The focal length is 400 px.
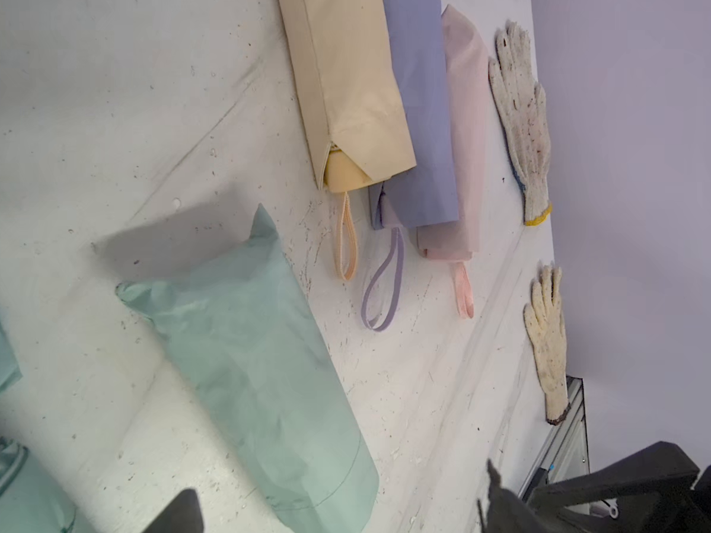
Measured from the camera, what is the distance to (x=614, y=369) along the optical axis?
2.196 feet

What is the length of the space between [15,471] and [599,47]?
69.5 centimetres

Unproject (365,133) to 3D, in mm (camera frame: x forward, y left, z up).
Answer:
(241, -6, 74)

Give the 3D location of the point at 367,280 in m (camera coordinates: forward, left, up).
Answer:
(0.301, -0.009, -0.011)

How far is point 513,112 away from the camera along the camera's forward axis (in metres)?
0.480

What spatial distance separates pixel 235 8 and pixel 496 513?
248 mm

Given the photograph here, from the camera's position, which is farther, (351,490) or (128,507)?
(351,490)

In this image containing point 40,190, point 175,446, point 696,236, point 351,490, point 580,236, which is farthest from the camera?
point 580,236

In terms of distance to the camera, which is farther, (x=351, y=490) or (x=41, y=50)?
(x=351, y=490)

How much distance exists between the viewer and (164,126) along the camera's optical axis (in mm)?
195

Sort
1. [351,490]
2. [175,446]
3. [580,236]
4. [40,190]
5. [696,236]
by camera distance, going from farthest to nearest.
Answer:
[580,236] → [696,236] → [351,490] → [175,446] → [40,190]

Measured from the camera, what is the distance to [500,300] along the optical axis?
47.3 cm

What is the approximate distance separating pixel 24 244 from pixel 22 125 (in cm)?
4.3

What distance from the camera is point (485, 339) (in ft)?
1.455

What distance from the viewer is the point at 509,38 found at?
1.567 feet

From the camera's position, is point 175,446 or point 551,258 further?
point 551,258

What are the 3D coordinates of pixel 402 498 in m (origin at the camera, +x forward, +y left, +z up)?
(0.330, -0.039, -0.184)

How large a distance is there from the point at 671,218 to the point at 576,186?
0.127 meters

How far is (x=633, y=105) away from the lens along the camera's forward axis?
54.7 cm

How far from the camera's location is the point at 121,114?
182 mm

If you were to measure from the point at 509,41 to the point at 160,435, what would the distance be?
1.665 feet

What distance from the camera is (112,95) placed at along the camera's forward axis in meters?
0.180

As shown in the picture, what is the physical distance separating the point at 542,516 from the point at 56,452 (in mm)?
238
